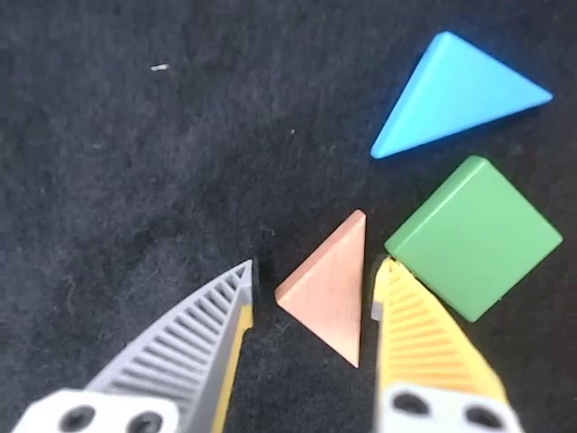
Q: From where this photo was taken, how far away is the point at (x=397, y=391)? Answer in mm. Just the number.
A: 73
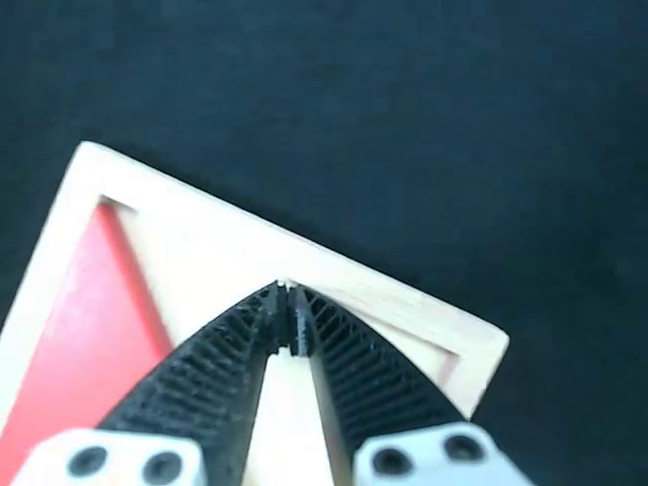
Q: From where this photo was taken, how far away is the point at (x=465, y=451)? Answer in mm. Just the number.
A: 79
